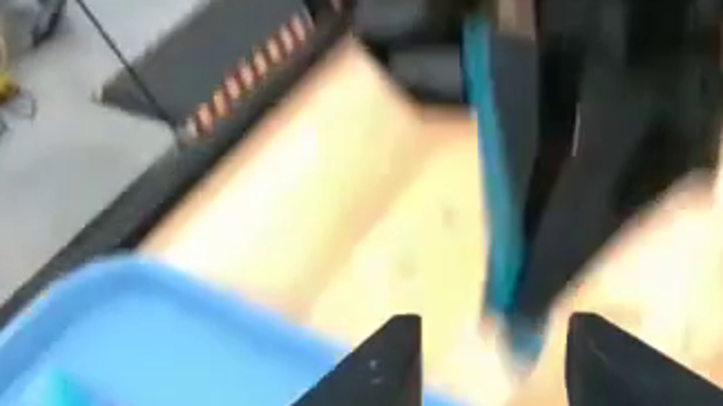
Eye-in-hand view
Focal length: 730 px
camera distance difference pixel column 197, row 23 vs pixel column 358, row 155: 1942 mm
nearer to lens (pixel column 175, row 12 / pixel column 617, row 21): pixel column 617, row 21
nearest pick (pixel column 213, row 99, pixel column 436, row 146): pixel column 436, row 146
